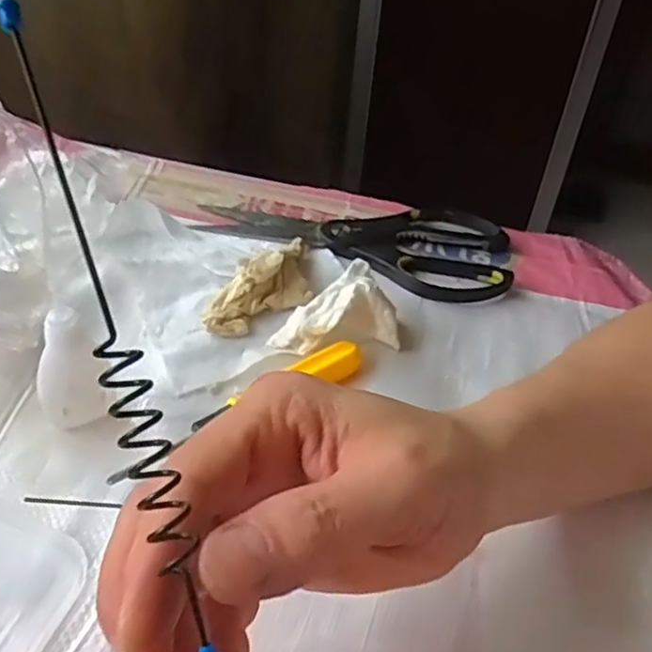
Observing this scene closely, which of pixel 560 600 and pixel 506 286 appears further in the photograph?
pixel 506 286

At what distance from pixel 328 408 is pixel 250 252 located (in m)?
0.264

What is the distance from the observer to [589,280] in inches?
18.80

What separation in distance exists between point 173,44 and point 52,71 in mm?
350

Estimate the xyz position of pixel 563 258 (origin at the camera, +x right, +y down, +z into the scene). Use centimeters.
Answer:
(17.3, -4.9, 49.3)

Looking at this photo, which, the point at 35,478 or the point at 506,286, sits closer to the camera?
the point at 35,478

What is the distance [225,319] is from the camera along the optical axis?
397 millimetres

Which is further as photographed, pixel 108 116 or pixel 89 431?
pixel 108 116

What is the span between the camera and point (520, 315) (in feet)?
1.434

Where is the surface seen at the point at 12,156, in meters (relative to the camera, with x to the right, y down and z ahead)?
(-0.231, -0.125, 0.505)

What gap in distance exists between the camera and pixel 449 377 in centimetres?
39.3

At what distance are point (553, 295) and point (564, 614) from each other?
0.767 feet

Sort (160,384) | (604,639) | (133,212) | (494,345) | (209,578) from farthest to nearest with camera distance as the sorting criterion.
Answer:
(133,212) → (494,345) → (160,384) → (604,639) → (209,578)

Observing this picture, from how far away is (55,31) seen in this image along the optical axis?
4.232ft

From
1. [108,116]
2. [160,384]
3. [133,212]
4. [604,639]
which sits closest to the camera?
[604,639]

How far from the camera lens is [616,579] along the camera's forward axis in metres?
0.297

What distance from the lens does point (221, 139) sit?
5.803 feet

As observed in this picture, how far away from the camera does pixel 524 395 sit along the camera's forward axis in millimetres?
267

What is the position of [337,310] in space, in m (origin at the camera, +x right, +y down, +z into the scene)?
(0.007, -0.009, 0.379)

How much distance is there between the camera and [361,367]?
0.389m

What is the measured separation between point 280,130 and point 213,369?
1.655m

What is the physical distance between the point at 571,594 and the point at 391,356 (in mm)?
158

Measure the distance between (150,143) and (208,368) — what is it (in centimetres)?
130.5
